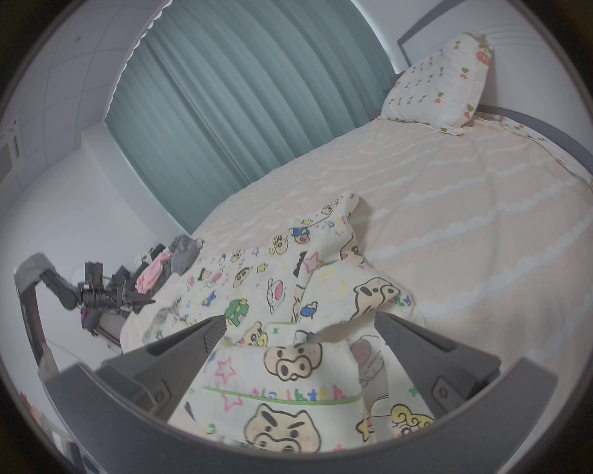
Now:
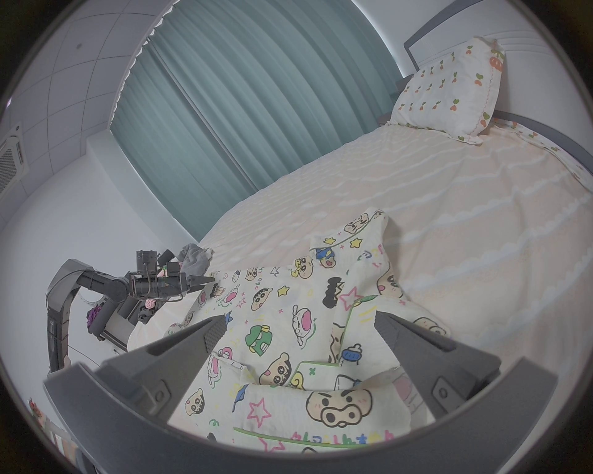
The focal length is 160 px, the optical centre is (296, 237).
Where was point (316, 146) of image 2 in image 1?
[308, 140]
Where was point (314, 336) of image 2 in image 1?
[283, 303]
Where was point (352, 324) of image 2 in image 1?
[312, 284]
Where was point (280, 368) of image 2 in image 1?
[253, 336]
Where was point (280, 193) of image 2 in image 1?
[270, 185]
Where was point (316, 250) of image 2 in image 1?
[293, 229]
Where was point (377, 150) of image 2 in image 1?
[363, 142]
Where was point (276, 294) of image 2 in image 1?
[255, 271]
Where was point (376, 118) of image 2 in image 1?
[368, 114]
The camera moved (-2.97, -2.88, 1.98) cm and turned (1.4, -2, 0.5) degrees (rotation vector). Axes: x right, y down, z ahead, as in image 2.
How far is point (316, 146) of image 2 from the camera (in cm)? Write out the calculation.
Same point in image 1: (308, 140)
Lens distortion: too large to triangulate
Estimated depth ≈ 126.9 cm
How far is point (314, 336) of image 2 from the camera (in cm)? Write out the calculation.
Same point in image 1: (283, 303)
Lens distortion: too large to triangulate
Estimated depth ≈ 17.0 cm
